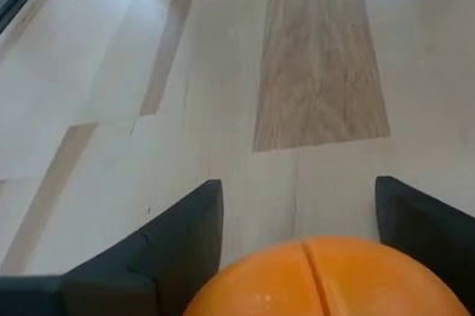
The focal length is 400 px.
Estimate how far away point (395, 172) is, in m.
0.114
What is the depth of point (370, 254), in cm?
6.4
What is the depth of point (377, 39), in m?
0.152
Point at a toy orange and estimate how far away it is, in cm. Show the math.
Location: (326, 288)
Edge pixels: (202, 289), (447, 289)
Size in the image = 447 - 202 = 245 px
Real size ≈ 3.9 cm
Depth = focal length × real size / size in the image = 400 × 3.9 / 245 = 6.4 cm
